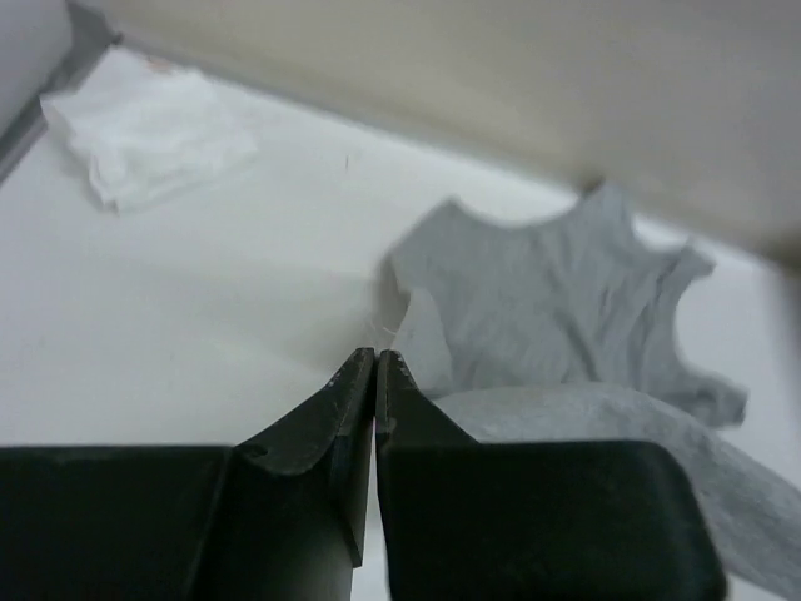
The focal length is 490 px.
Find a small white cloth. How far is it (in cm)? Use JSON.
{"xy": [152, 138], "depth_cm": 47.5}
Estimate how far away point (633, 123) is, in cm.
56.4
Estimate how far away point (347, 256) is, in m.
0.495
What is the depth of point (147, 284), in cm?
42.8
